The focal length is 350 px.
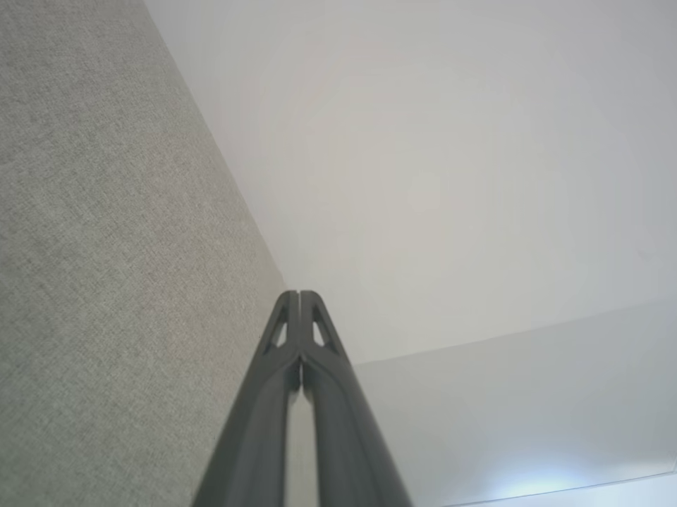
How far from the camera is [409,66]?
0.495 m

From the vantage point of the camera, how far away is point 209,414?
23.2cm

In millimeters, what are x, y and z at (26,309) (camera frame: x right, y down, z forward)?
(-136, 25, 137)

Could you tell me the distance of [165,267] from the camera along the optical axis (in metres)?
0.229

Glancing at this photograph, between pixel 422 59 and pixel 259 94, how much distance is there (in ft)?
0.812

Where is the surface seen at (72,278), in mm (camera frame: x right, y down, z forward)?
(-133, 13, 160)

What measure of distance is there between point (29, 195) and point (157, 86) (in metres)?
0.192

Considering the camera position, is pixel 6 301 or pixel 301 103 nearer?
pixel 6 301

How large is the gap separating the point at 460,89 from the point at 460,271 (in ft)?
1.088

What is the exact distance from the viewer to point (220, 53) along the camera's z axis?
501mm

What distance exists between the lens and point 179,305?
23.2 cm

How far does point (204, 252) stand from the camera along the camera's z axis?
0.281m

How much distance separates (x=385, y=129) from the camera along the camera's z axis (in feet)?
1.811

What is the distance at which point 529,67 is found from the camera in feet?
1.539

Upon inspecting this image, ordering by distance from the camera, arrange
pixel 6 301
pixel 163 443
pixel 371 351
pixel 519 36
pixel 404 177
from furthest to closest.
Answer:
pixel 371 351, pixel 404 177, pixel 519 36, pixel 163 443, pixel 6 301

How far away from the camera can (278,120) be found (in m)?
0.556

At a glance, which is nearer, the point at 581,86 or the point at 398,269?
the point at 581,86

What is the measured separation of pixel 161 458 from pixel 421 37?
1.783 ft

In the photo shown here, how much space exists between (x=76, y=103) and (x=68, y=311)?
0.417 ft

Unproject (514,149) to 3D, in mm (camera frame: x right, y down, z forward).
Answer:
(265, -157, 541)

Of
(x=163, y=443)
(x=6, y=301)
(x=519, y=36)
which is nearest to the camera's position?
(x=6, y=301)

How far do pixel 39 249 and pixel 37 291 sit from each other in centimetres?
2.0

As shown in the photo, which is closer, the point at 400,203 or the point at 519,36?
the point at 519,36
